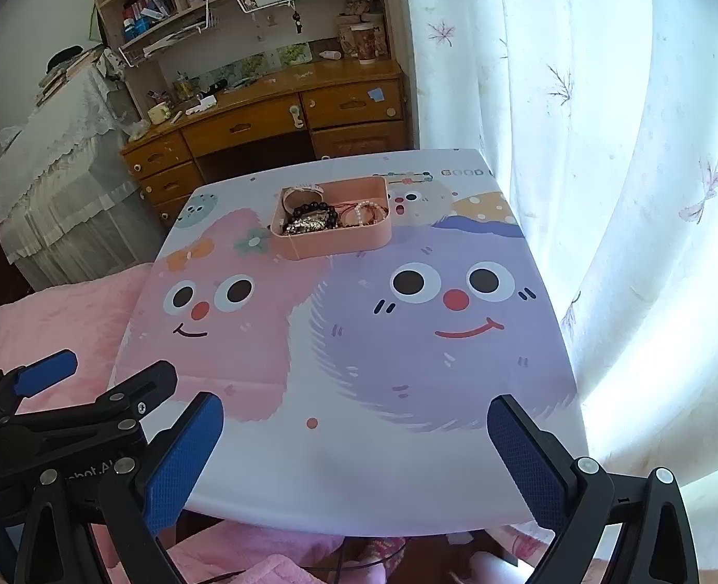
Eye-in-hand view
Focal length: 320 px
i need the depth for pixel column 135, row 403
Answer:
Around 10.5 centimeters
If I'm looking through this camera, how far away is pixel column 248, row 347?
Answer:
Around 39.7 centimeters
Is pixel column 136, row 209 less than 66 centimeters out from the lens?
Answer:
No
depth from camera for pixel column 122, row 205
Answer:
Around 117.5 centimeters
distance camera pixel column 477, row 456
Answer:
Around 27.6 centimeters
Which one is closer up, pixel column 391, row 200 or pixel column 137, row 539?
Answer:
Pixel column 137, row 539
